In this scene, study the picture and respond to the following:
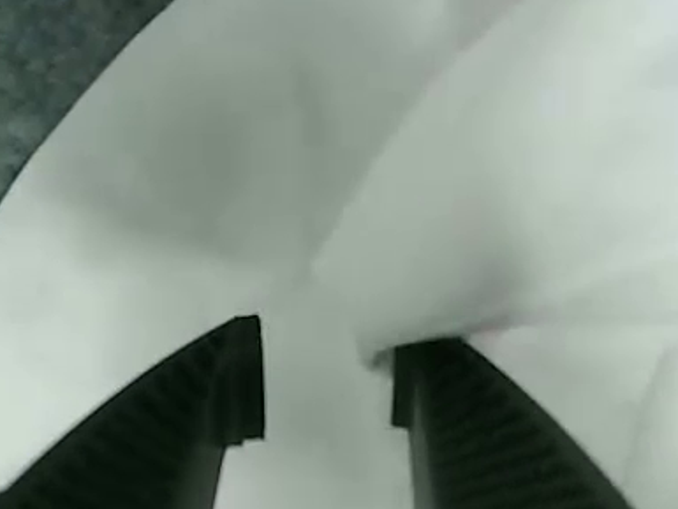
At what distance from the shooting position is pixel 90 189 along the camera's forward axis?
146 millimetres

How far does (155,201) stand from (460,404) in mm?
66

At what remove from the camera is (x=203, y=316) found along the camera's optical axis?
149 mm

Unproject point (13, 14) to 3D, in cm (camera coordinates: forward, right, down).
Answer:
(13.8, -5.8, -4.3)

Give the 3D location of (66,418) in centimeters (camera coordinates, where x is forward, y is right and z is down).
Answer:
(16.0, -5.5, 3.3)

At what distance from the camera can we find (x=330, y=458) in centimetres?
15.4

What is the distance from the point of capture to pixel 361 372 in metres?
0.152

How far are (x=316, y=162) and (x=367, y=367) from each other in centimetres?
4.0

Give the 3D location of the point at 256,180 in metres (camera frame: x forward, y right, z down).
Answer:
(0.145, -0.015, -0.014)

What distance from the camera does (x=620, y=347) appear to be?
0.148 meters

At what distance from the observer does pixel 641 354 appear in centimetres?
14.8

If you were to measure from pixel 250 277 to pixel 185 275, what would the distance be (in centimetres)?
1.2

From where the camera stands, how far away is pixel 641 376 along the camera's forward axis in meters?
0.149

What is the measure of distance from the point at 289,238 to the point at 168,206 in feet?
0.076

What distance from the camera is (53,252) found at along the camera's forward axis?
0.150 metres

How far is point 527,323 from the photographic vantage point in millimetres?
148
